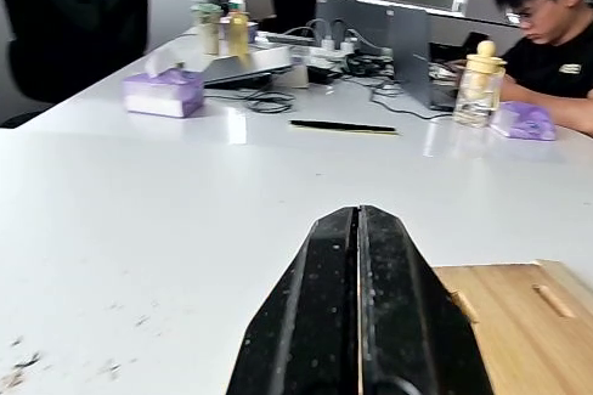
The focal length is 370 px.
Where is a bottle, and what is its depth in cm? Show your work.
Position in the image: (476, 105)
Opposite edges: (462, 79), (500, 88)
Apparent size = √((500 − 462)² + (88 − 79)²) = 39 px
Physical size ≈ 8.7 cm
Distance = focal length × physical size ÷ apparent size = 370 × 8.7 ÷ 39 = 82.5 cm
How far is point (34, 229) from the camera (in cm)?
33.3
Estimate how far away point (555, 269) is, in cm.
36.9
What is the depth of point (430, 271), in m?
0.071
